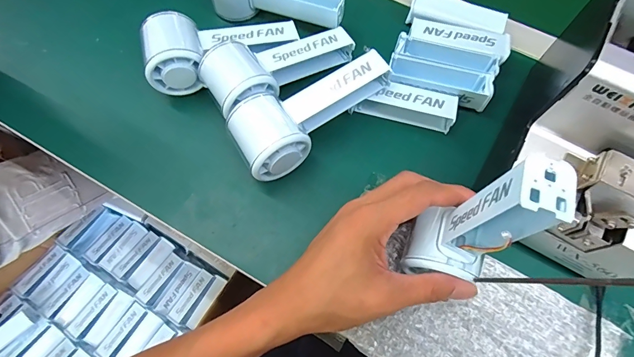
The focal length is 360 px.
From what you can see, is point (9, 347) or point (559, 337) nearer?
point (559, 337)

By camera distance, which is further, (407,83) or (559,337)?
(407,83)

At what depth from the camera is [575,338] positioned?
288 mm

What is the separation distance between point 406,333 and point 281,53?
27.3 centimetres

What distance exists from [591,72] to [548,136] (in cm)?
6.0

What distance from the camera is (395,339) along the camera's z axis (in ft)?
0.925

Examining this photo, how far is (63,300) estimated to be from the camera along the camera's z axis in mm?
662

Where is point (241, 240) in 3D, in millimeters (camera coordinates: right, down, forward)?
(-66, 55, 317)

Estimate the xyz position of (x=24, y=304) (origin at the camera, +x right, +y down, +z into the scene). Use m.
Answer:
(-0.526, 0.227, 0.651)

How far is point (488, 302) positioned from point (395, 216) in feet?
0.417

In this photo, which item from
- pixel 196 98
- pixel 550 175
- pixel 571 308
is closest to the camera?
pixel 550 175

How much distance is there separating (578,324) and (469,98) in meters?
0.214

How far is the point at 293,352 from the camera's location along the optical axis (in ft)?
1.385

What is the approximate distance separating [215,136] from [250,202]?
7.7cm

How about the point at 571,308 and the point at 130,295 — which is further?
the point at 130,295

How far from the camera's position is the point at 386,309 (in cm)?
24.1

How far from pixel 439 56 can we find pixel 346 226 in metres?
0.228

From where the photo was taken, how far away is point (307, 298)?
0.244 meters

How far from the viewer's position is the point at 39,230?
1.850 feet

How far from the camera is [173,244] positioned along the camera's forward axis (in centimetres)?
70.2

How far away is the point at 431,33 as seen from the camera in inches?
14.83

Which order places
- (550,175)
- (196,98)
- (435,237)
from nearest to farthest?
1. (550,175)
2. (435,237)
3. (196,98)

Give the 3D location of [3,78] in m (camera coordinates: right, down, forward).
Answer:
(-0.318, -0.102, 0.367)
